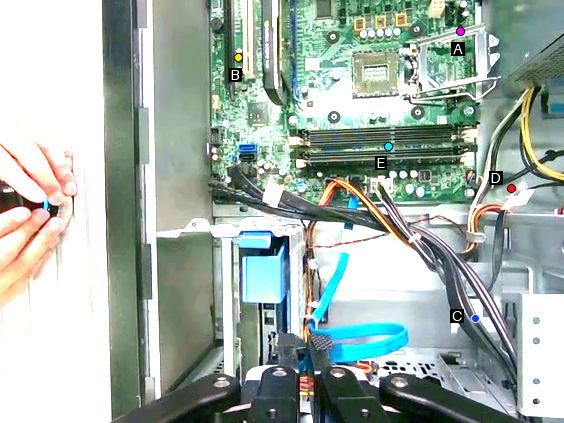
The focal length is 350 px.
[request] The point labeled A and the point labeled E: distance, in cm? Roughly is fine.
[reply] Close to 11 cm.
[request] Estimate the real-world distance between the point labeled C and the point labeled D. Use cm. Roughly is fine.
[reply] approx 16 cm
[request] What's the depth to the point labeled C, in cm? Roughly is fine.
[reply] About 21 cm from the camera.
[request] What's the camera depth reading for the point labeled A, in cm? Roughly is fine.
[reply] Looks like 29 cm.
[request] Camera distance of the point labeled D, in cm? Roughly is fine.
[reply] Somewhere near 31 cm.
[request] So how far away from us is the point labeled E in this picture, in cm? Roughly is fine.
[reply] It's about 32 cm away.
